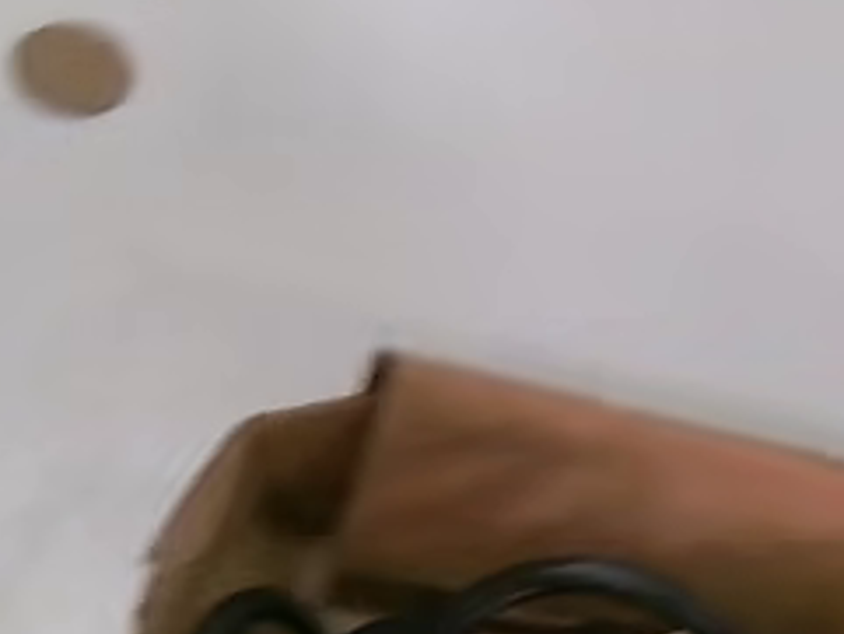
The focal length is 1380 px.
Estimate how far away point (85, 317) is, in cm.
29.7
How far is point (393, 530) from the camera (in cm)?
27.5
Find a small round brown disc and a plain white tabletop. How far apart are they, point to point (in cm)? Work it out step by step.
Small round brown disc: pixel (71, 71), depth ≈ 31.9 cm
Plain white tabletop: pixel (180, 176), depth ≈ 31.8 cm
Gap in the image plane ≈ 3.6 cm
Depth gap = 31.9 - 31.8 = 0.1 cm
Distance = √(gap in the image plane² + depth gap²) = √(3.6² + 0.1²) = 3.6 cm
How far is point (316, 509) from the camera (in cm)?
27.3
